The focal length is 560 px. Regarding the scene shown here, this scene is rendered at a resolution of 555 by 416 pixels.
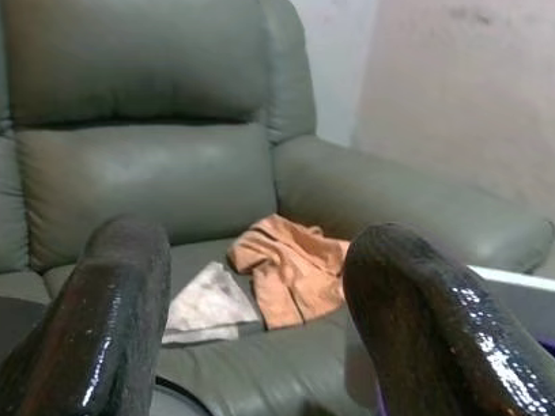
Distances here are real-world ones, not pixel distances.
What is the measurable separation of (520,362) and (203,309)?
81.0 cm

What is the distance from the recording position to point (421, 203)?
98.7cm

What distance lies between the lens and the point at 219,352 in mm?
751

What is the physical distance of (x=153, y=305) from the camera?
7.9 centimetres

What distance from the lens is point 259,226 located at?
3.410 ft

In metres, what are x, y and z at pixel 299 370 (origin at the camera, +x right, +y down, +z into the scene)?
(0.028, 0.215, 0.732)

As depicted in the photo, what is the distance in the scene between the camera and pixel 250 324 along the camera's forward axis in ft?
2.79

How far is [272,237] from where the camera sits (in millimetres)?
1018

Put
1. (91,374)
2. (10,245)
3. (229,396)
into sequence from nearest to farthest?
(91,374), (229,396), (10,245)

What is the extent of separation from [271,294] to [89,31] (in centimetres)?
54.3

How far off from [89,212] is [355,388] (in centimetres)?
54.0

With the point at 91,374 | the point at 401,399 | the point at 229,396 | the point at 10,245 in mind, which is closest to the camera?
the point at 91,374

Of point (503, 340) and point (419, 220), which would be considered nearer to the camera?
point (503, 340)

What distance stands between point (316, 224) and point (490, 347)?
101.8 cm

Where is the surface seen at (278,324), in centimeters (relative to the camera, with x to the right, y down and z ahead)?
(-0.1, 18.0, 85.6)

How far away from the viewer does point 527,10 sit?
124.7 cm

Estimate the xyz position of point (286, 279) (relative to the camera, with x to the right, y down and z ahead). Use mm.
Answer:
(13, 119, 923)

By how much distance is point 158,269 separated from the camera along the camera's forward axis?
84 mm

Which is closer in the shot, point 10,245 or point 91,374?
point 91,374

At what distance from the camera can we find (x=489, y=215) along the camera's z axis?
0.95 metres

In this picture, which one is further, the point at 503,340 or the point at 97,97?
the point at 97,97

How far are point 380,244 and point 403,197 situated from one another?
93.8 centimetres

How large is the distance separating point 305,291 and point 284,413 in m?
0.26
